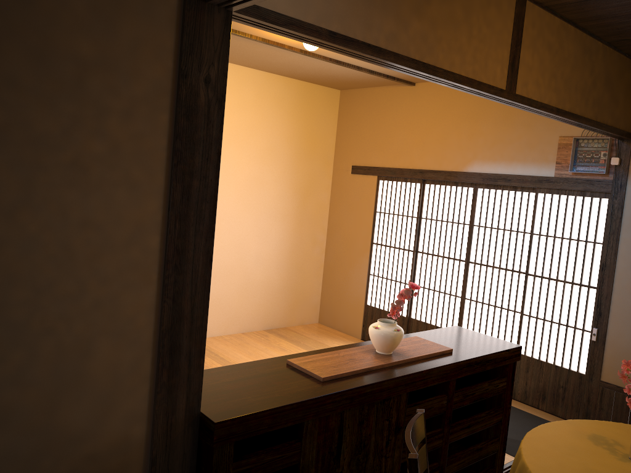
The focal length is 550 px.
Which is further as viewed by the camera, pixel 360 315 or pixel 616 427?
pixel 360 315

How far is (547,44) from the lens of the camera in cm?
339

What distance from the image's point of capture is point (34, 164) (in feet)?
5.23

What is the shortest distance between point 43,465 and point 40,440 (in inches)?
3.4

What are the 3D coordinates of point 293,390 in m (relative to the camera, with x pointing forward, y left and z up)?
(2.34, 0.10, -0.73)

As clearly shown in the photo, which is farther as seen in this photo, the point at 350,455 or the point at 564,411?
the point at 564,411

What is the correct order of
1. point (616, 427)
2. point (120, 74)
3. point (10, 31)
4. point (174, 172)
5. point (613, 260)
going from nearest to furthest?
point (10, 31), point (120, 74), point (174, 172), point (616, 427), point (613, 260)

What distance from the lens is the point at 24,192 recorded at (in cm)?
159

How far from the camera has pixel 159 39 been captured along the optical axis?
179cm

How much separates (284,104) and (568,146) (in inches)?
125

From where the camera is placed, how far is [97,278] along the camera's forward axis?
175cm

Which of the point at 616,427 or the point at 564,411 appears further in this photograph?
the point at 564,411

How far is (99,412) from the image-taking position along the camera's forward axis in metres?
1.81

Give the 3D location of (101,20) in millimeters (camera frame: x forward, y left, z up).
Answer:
(1669, 653, 612)

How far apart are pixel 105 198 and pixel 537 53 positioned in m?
2.73

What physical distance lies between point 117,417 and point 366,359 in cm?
132

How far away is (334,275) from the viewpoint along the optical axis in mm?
7050

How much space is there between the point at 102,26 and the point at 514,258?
4.47 metres

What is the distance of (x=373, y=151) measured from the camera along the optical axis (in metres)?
6.57

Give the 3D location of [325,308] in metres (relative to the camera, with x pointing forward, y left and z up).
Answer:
(7.16, -0.13, -1.16)

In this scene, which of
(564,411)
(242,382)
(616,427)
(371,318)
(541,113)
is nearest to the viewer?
(242,382)

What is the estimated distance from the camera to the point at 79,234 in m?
1.70

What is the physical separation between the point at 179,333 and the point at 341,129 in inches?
211
